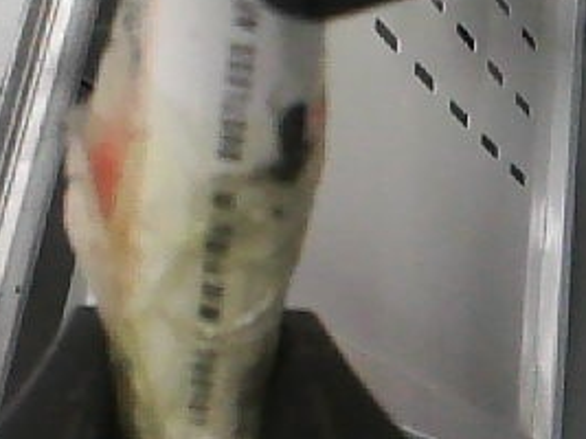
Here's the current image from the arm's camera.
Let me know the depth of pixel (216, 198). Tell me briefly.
The camera sees pixel (216, 198) at a depth of 8.6 centimeters.

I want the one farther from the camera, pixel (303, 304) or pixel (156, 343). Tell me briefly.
When pixel (303, 304) and pixel (156, 343) are compared by camera distance, the farther is pixel (303, 304).

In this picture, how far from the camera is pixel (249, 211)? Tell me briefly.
From the viewpoint of this photo, pixel (249, 211) is 8.7 centimeters away.

